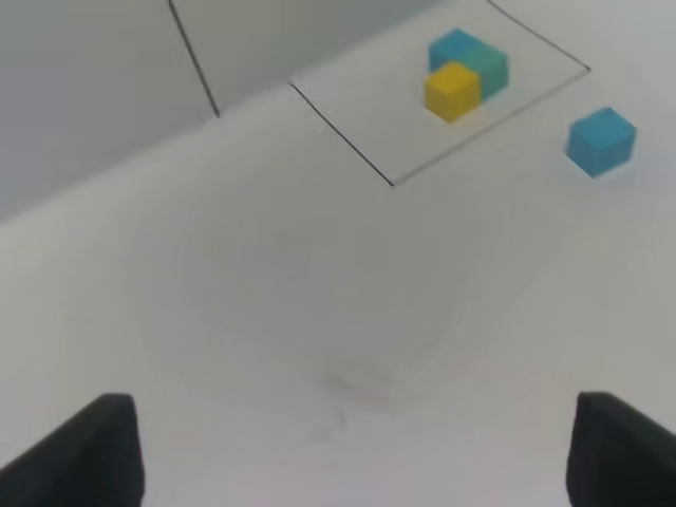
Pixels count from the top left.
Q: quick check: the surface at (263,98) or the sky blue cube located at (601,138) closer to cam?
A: The sky blue cube located at (601,138)
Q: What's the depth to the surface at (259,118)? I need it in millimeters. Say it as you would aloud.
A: Seven hundred sixty-four millimetres
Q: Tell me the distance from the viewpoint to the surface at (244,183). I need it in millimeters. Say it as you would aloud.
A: Seven hundred five millimetres
